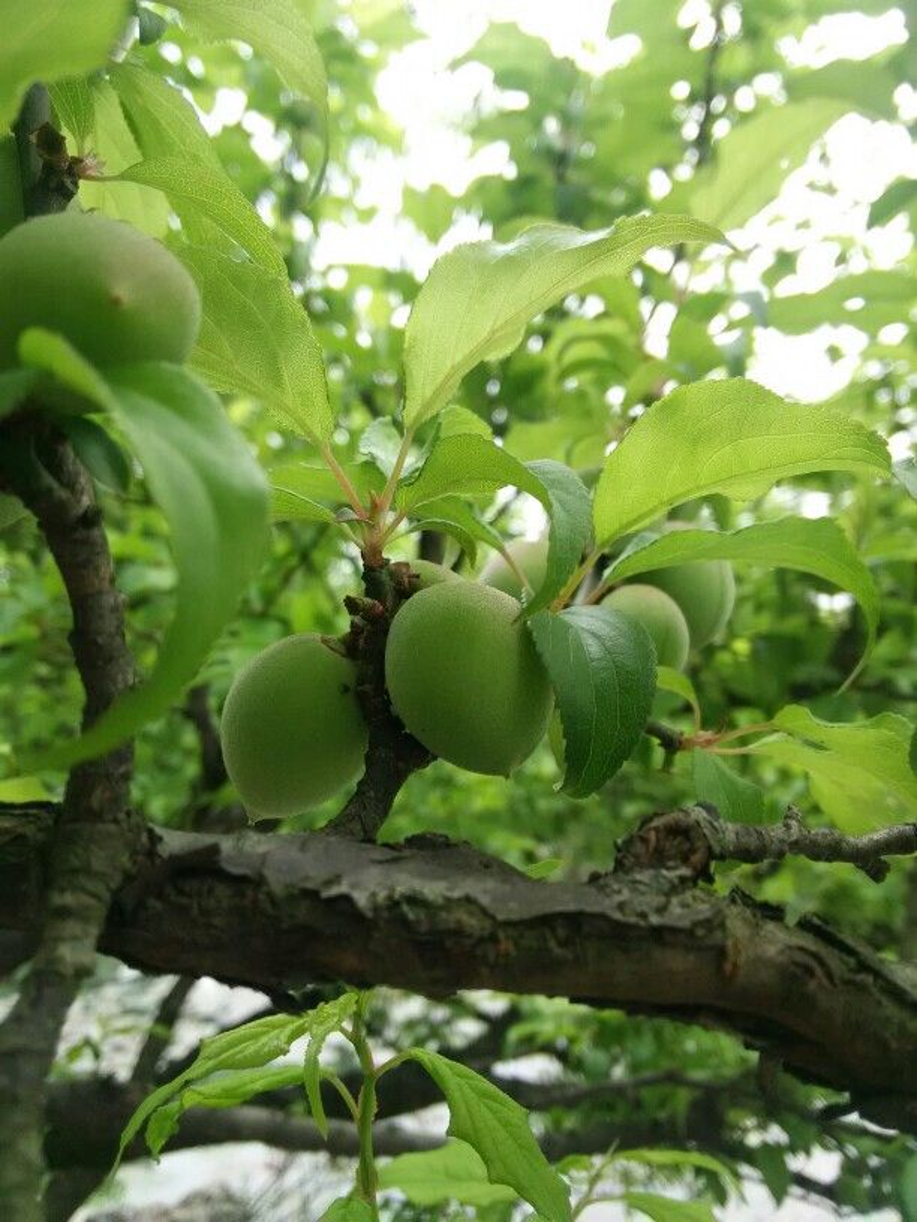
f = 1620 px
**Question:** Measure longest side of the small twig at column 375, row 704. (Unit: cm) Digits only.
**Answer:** 4.9

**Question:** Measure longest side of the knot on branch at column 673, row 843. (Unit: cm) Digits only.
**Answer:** 1.9

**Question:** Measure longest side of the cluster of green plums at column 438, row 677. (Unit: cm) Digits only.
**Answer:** 9.2

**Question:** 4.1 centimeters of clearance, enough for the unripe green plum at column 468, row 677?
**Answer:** Yes.

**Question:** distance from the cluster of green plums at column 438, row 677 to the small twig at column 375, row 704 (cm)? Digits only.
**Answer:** 2.1

